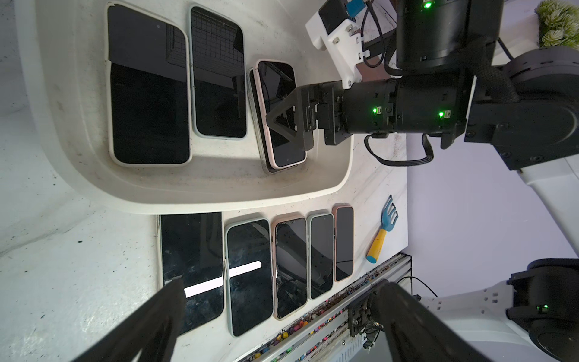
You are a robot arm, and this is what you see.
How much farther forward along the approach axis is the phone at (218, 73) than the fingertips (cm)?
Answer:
In the pointing direction, the distance still to close between the jaws and the phone at (218, 73) is 23.9 cm.
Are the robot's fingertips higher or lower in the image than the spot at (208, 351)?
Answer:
The robot's fingertips are higher in the image.
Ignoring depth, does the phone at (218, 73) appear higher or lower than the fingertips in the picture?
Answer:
The phone at (218, 73) is higher in the picture.
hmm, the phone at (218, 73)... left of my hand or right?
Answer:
From the hand's current position, the phone at (218, 73) is to the left.
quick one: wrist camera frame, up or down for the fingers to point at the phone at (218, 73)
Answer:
In the wrist camera image, pointing straight at the phone at (218, 73) requires the gripper to move up.
